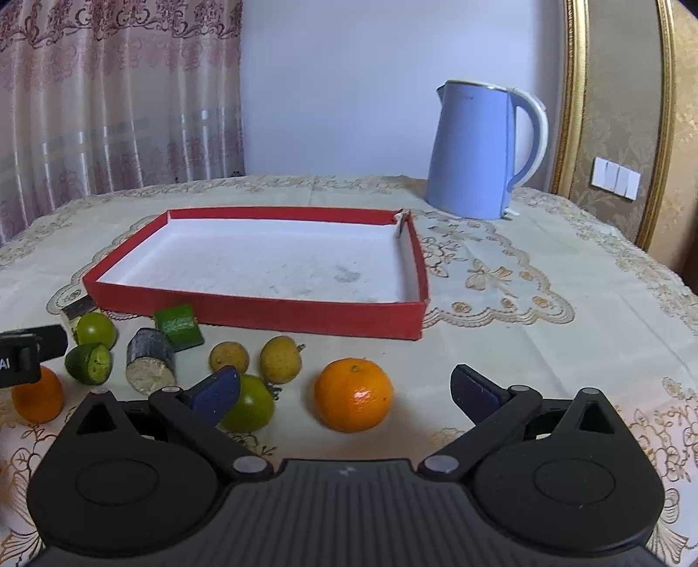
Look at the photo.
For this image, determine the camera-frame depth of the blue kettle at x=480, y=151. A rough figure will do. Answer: Approximately 17 inches.
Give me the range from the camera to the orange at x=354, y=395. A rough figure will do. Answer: Approximately 6 inches.
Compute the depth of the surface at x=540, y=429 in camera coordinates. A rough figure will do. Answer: Approximately 3 inches.
